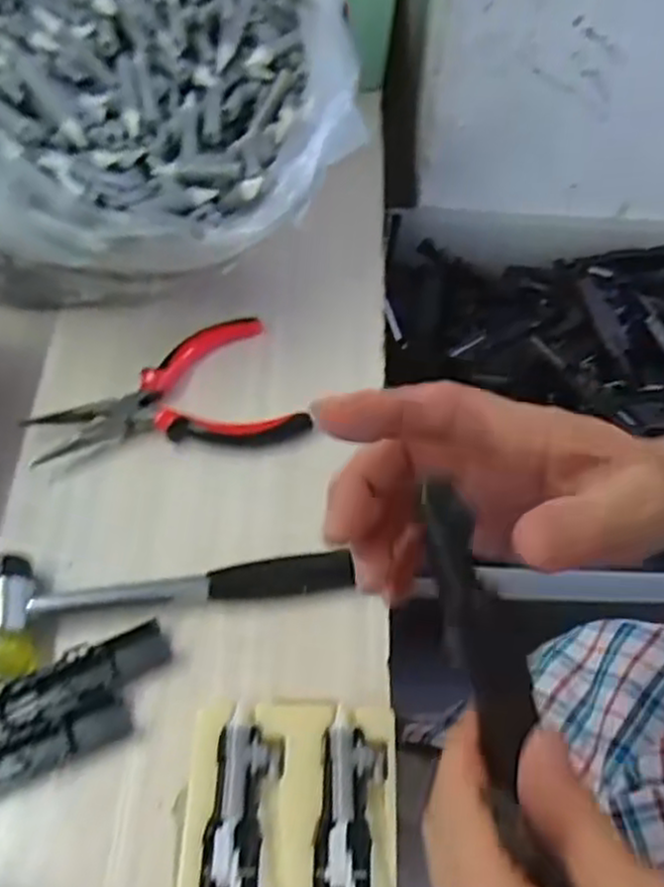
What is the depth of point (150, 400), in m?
0.42
